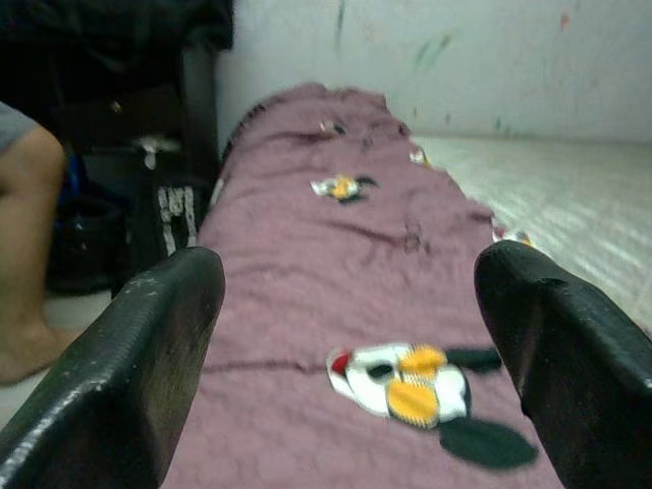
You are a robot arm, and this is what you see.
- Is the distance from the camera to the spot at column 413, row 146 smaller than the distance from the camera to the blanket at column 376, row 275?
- nope
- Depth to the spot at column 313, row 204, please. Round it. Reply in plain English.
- Somewhere near 68 cm.
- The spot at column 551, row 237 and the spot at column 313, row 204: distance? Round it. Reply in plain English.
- They're about 38 cm apart.
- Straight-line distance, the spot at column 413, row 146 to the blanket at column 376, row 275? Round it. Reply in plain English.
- Around 71 cm.
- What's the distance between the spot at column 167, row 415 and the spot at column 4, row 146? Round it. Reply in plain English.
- ~91 cm
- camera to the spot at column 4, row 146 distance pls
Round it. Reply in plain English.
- That's 75 cm.
